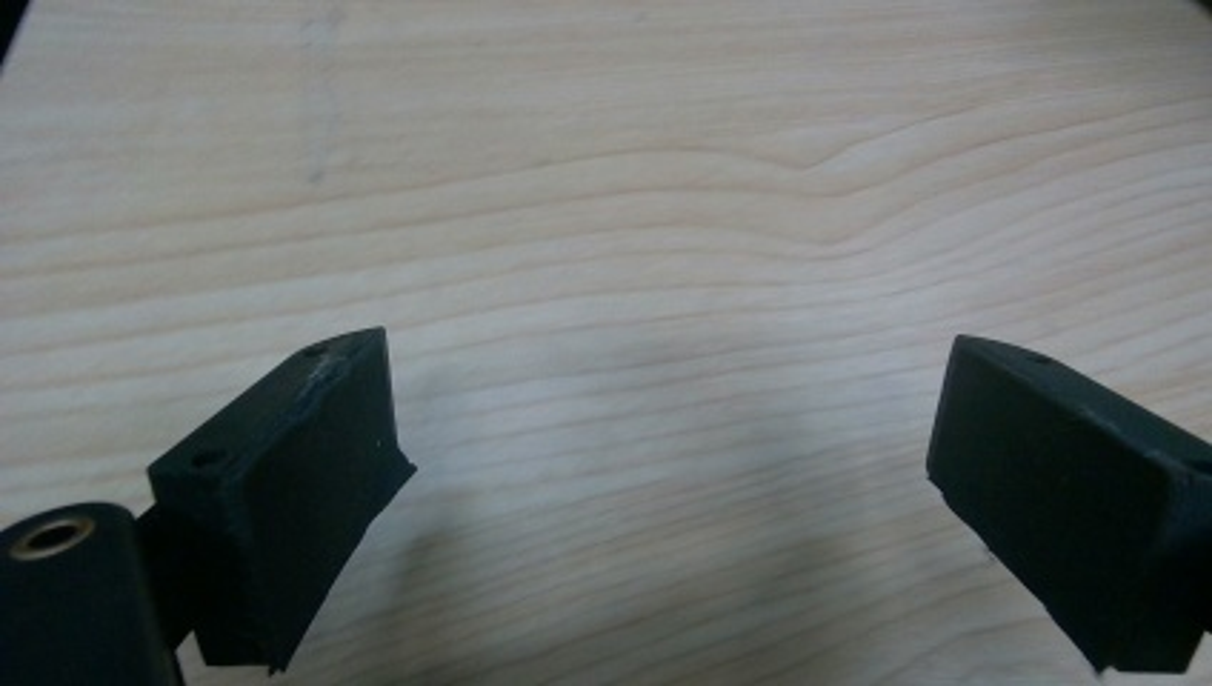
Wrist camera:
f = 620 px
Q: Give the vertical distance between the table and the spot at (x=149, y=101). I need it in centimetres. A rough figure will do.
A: roughly 0 centimeters
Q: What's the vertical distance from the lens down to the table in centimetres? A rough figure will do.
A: roughly 11 centimeters
